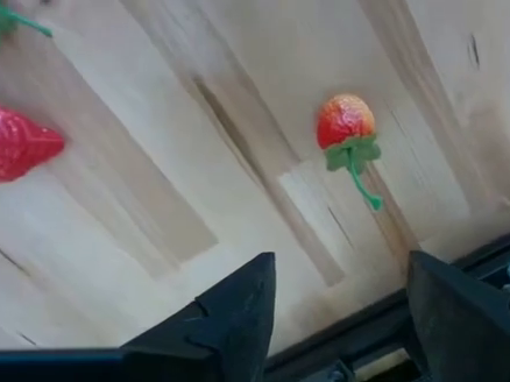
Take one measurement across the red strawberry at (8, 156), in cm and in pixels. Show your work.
Real size ≈ 2.8 cm
Endpoints: (8, 110), (8, 181)
Apparent size = 181 − 110 = 71 px
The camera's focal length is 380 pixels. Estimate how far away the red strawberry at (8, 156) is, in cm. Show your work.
Distance = focal length × real size ÷ apparent size = 380 × 2.8 ÷ 71 = 15.0 cm
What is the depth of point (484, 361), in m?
0.07
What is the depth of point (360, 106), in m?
0.17
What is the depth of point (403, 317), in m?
0.21
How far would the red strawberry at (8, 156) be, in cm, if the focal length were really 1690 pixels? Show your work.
Distance = focal length × real size ÷ apparent size = 1690 × 2.8 ÷ 71 = 66.6 cm
